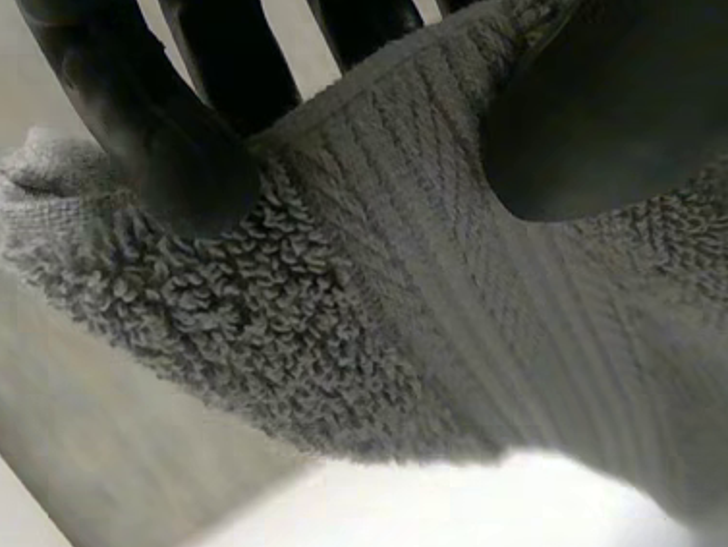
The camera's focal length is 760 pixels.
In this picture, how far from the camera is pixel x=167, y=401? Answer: Estimated at 71.2 cm.
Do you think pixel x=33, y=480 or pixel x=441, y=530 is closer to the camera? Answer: Pixel x=441, y=530, it seems.
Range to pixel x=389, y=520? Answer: The depth is 55.2 cm.
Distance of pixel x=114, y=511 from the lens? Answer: 72.5 cm from the camera.
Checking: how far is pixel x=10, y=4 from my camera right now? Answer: Pixel x=10, y=4 sits about 65.3 cm away.
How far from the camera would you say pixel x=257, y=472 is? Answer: 73.1 cm, roughly.
